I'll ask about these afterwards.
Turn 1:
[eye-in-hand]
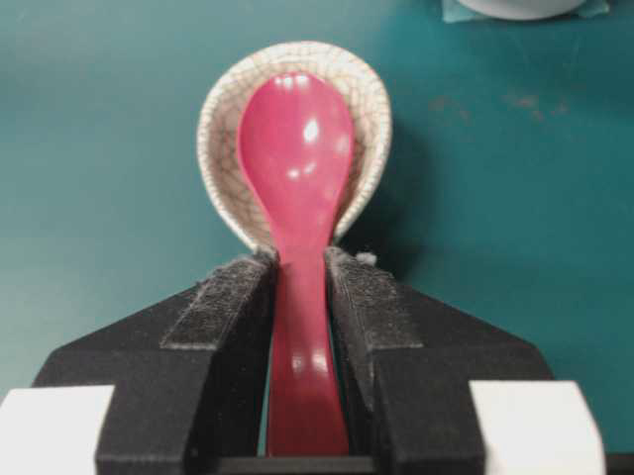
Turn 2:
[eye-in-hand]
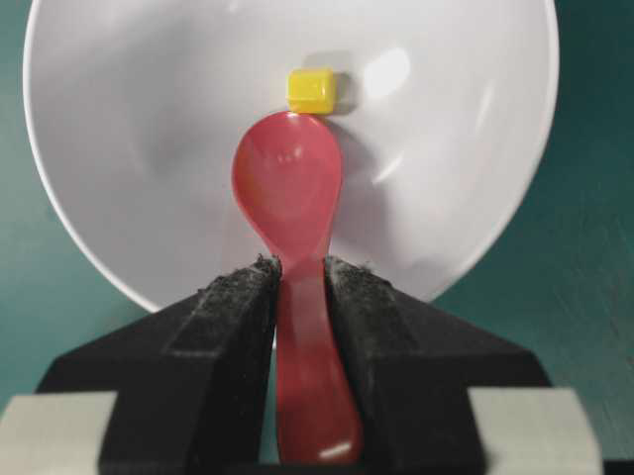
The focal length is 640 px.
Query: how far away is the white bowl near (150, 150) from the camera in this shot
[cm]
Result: 22
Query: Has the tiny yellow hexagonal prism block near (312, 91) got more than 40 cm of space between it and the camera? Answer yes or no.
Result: No
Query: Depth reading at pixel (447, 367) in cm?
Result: 9
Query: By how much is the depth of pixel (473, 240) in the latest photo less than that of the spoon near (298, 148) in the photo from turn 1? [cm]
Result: 3
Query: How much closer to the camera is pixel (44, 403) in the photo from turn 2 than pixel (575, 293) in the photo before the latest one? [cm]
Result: 11
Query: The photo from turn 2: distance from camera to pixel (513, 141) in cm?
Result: 17
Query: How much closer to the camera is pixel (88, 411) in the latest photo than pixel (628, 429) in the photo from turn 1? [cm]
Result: 9
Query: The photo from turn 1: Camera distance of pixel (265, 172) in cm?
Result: 20
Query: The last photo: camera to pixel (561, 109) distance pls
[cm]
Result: 22
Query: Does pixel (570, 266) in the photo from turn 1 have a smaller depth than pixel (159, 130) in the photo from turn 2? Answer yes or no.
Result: Yes
